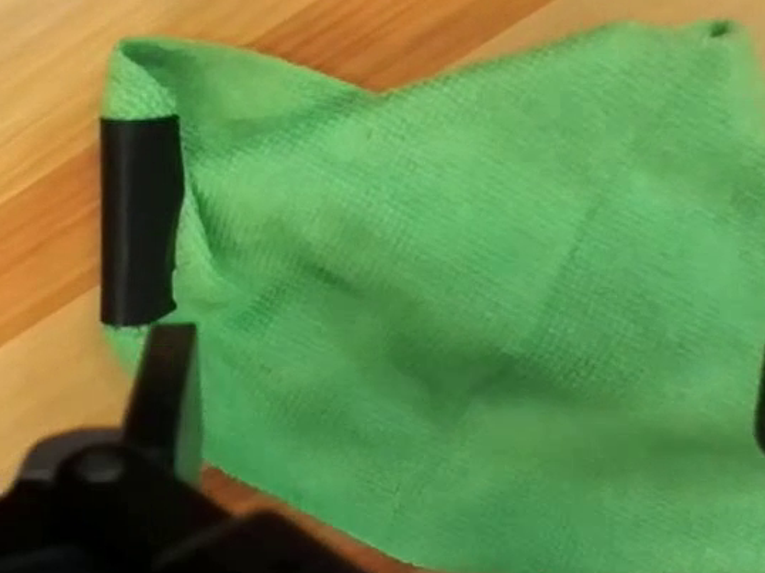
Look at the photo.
Q1. Which border of the image, left or right, is farther from the green cloth at x=502, y=246?
(A) right
(B) left
A1. B

Q2. Which side of the green cloth at x=502, y=246 do I nudge, right or left, so it ends up closer to the middle of the image?
(A) right
(B) left
A2. A

